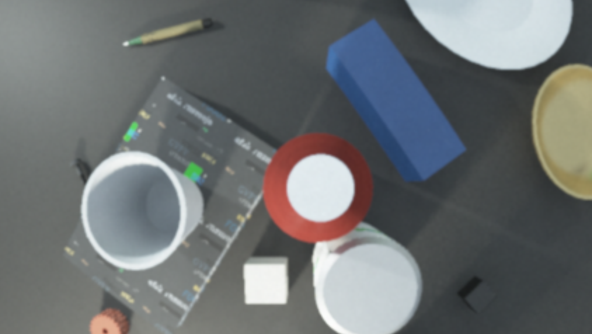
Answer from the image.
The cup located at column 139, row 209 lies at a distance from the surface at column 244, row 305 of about 13 centimetres.
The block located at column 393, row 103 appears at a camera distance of 30 centimetres.
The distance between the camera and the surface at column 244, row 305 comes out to 36 centimetres.
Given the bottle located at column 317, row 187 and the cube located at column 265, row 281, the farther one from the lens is the cube.
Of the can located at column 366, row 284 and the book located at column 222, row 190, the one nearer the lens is the can.
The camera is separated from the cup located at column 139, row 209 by 32 centimetres.
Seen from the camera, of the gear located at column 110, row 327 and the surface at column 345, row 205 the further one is the gear located at column 110, row 327.
